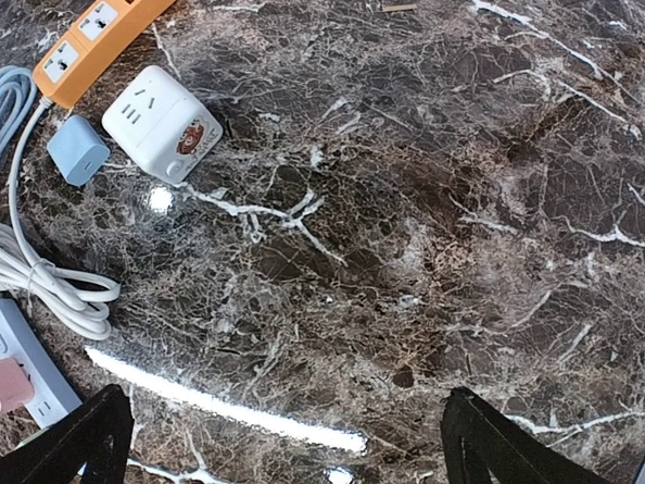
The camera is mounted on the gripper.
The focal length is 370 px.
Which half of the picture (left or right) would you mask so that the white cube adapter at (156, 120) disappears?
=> left
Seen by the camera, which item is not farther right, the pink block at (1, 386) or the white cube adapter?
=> the pink block
